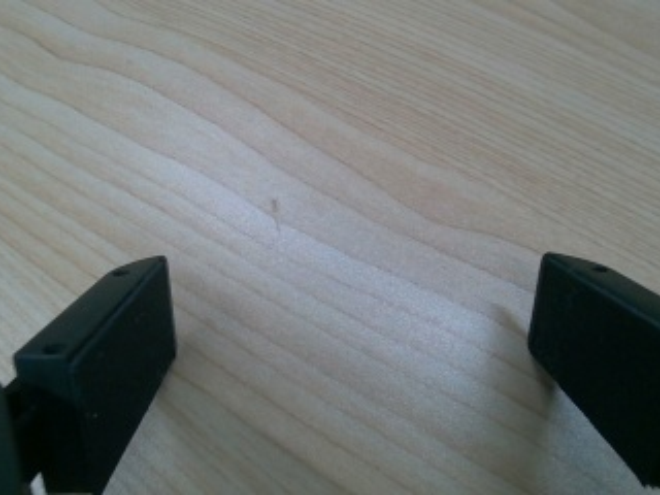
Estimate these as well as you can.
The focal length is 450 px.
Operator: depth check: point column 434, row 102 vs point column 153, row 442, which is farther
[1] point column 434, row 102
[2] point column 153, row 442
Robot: [1] point column 434, row 102
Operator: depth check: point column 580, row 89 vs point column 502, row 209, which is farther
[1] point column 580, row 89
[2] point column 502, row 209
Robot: [1] point column 580, row 89
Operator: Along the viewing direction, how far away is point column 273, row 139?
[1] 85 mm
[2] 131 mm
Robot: [2] 131 mm
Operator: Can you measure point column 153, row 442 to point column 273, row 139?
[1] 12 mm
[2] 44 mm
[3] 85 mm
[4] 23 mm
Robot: [3] 85 mm
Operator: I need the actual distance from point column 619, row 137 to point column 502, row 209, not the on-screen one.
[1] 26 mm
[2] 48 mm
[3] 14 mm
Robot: [2] 48 mm
